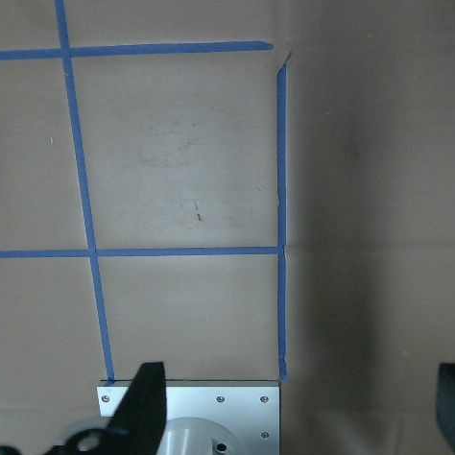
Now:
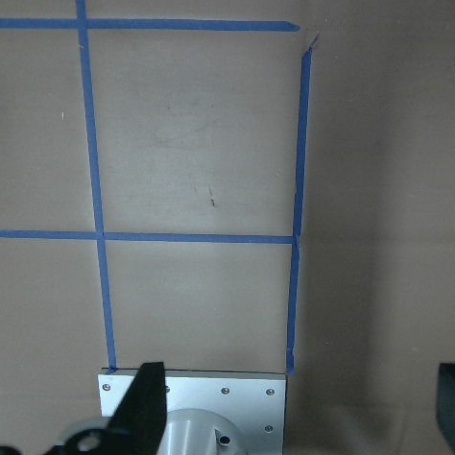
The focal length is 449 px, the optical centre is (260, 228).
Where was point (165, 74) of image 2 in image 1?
[147, 96]
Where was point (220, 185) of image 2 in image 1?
[205, 200]
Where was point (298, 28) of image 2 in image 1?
[271, 46]
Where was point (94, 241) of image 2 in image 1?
[87, 258]
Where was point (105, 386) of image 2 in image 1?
[104, 398]
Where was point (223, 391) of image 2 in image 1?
[218, 399]
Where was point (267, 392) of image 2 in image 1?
[261, 399]
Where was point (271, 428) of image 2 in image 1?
[267, 434]
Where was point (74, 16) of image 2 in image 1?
[58, 46]
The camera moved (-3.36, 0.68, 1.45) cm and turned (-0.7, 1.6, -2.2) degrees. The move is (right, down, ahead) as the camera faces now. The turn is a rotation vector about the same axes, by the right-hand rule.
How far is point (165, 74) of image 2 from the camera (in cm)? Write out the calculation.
Same point in image 1: (147, 96)
Lens distortion: small
With the camera's turn undone = (147, 96) rotated by (0.7, -1.6, 2.2) degrees = (138, 84)
Shift in x = 138 - 165 = -27 px
Pixels from centre = 138 - 260 = -122 px
Depth = (focal length · move right - pixels from centre · move ahead) / shift = (449 · (-3.36) - (-122) · 1.45) / (-27) = (-1508.64 - (-176.9)) / (-27) = -1331.74 / (-27) = 49.3 cm
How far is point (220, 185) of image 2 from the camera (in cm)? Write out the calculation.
Same point in image 1: (205, 200)
Lens distortion: small
With the camera's turn undone = (205, 200) rotated by (0.7, -1.6, 2.2) degrees = (193, 192)
Shift in x = 193 - 220 = -27 px
Pixels from centre = 193 - 260 = -67 px
Depth = (focal length · move right - pixels from centre · move ahead) / shift = (449 · (-3.36) - (-67) · 1.45) / (-27) = (-1508.64 - (-97.15)) / (-27) = -1411.49 / (-27) = 52.3 cm
